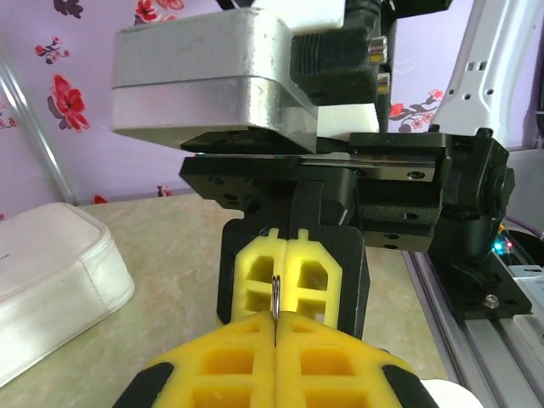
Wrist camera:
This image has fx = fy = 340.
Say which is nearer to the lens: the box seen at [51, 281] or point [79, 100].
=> It's the box seen at [51, 281].
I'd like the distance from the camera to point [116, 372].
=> It's about 13.2 inches away.
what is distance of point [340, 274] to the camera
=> Close to 4.3 inches.
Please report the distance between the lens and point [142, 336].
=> 14.7 inches from the camera.
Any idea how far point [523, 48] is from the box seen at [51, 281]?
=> About 20.7 inches.
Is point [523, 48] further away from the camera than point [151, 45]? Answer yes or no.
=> yes
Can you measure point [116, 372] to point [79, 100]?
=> Around 23.5 inches, point to point.
